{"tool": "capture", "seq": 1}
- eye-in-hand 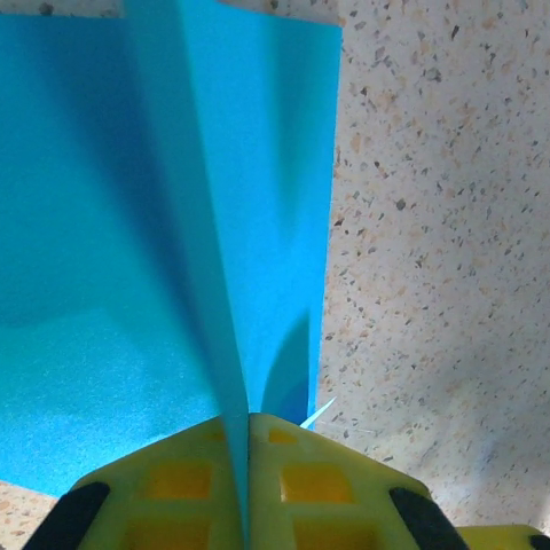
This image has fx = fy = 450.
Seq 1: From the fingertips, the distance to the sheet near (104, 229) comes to five centimetres.
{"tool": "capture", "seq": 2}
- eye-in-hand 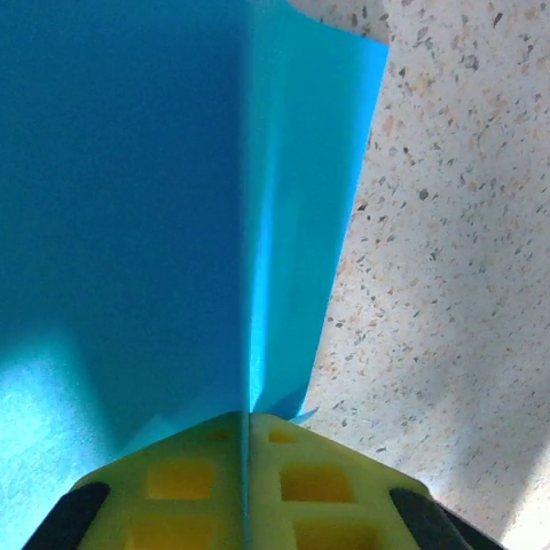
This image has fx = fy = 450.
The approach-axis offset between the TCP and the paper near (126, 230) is two centimetres.
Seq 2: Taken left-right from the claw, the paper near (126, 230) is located three centimetres left.
